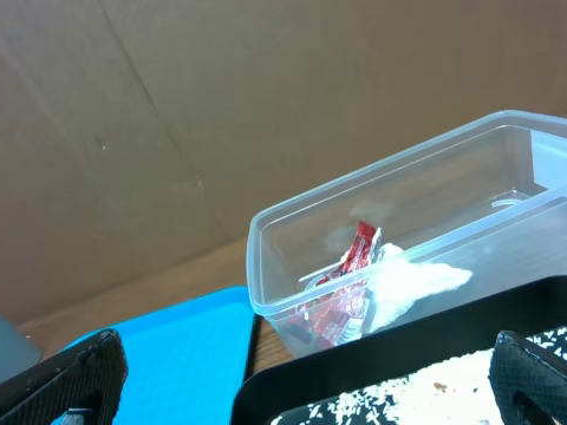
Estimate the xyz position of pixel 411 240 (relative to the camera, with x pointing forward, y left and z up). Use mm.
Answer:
(451, -154, -33)

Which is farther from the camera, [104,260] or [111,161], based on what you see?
[104,260]

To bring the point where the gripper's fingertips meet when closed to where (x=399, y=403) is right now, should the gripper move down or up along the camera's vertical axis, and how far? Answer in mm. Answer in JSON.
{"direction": "down", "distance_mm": 104}

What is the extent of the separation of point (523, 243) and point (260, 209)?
1.398 ft

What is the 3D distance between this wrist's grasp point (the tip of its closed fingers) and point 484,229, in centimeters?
21.7

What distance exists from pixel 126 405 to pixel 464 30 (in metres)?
0.636

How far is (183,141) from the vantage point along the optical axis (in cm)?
58.9

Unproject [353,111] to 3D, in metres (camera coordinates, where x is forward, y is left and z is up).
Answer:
(0.575, -0.107, 0.153)

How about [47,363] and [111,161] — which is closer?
[47,363]

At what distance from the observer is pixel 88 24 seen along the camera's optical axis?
52.4cm

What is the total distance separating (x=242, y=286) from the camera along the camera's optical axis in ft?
1.711

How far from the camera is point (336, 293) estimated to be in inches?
10.84

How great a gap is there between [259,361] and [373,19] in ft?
1.530

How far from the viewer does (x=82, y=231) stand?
25.55 inches

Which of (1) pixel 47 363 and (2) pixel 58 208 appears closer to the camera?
(1) pixel 47 363

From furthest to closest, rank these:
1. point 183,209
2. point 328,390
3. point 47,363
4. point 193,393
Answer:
1. point 183,209
2. point 193,393
3. point 328,390
4. point 47,363

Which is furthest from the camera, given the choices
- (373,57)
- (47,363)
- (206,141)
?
(206,141)

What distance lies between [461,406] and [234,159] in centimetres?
45.5

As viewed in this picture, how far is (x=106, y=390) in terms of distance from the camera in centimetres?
9.0

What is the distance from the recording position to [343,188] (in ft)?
1.413

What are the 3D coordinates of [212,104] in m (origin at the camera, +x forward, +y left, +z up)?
(0.569, 0.104, 0.159)

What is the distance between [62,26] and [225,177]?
295 mm

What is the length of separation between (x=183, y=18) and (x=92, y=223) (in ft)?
1.158

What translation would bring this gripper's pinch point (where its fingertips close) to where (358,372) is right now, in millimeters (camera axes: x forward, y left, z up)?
(201, -53, -90)

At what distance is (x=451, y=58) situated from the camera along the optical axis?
546mm

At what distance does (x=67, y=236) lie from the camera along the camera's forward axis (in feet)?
2.138

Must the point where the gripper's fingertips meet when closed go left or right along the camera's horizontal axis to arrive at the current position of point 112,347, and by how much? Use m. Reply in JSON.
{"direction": "left", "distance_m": 0.045}
